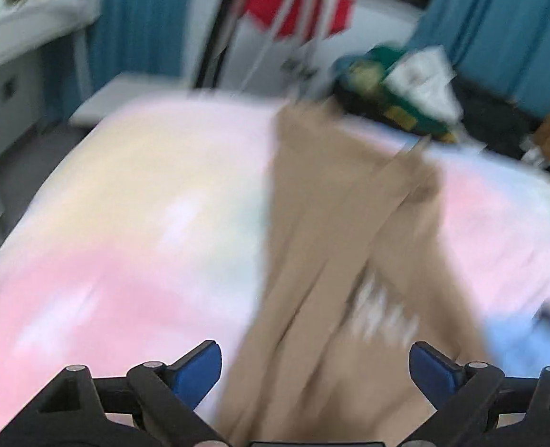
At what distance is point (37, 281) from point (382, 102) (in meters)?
1.240

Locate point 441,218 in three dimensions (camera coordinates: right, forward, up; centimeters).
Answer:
(20.5, 41.1, 0.9)

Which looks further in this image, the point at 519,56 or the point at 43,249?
the point at 519,56

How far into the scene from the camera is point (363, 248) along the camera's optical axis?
31.6cm

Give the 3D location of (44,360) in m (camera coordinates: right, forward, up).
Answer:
(-0.163, 0.196, -0.088)

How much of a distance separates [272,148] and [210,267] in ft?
0.645

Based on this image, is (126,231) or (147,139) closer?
(126,231)

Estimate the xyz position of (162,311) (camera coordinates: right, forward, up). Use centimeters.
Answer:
(-8.3, 24.6, -6.2)

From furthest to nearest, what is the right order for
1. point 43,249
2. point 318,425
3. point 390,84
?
1. point 390,84
2. point 43,249
3. point 318,425

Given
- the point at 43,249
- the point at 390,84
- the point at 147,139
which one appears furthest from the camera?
the point at 390,84

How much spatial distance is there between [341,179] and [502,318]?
0.235 meters

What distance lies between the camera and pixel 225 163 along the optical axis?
1.274 feet

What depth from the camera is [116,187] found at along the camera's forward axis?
0.330 meters

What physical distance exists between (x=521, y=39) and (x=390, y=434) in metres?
1.816

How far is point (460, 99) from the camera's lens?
1.094 m

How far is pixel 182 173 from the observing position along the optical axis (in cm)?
36.1

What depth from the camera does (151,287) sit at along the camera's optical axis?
0.852 feet

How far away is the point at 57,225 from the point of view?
0.930 feet

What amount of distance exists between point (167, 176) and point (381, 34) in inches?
59.25

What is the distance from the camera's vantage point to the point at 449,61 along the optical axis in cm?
139.4

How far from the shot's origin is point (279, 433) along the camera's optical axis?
19.1 cm

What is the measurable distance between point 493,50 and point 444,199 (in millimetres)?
1390

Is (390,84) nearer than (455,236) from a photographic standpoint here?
No
